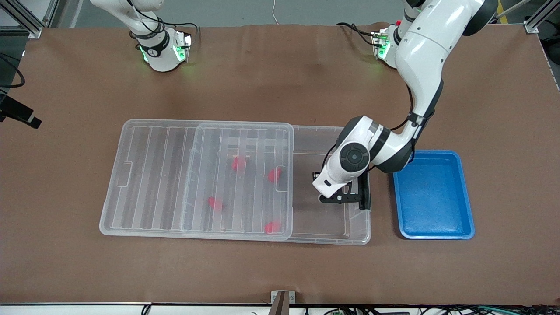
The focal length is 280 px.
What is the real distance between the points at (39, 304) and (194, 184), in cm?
69.2
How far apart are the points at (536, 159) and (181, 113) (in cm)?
146.8
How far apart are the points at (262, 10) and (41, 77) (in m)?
1.822
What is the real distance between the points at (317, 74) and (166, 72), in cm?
69.9
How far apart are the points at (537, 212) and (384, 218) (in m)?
0.561
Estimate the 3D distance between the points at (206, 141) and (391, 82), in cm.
85.5
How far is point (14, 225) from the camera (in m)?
1.062
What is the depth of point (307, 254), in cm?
101.6
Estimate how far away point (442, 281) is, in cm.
97.6
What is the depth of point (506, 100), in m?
1.223
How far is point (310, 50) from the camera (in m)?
1.321
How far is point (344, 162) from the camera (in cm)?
66.9
